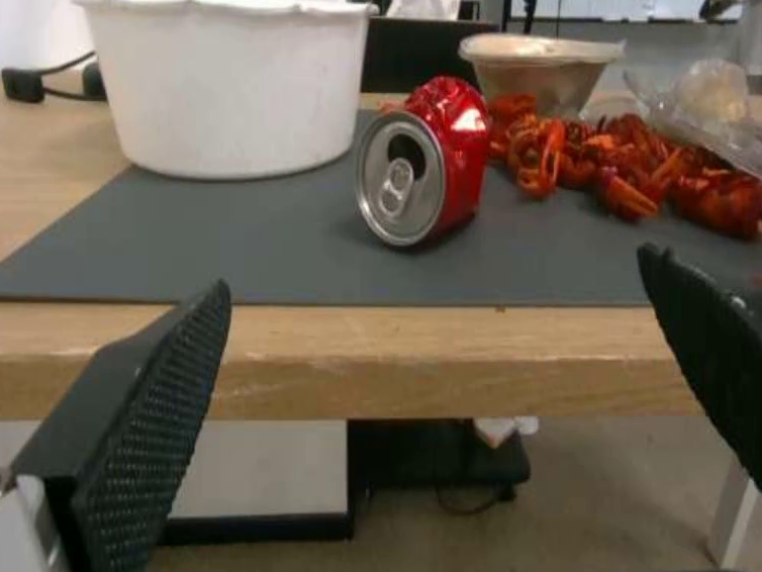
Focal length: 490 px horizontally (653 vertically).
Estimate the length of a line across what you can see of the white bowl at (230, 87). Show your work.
Real span ≈ 18.2 cm
Edges: (104, 82), (358, 93)
Span in pixels = √((358 - 104)² + (93 - 82)²) = 254 px
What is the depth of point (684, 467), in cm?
130.4
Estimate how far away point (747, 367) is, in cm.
8.3
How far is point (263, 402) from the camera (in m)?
0.187
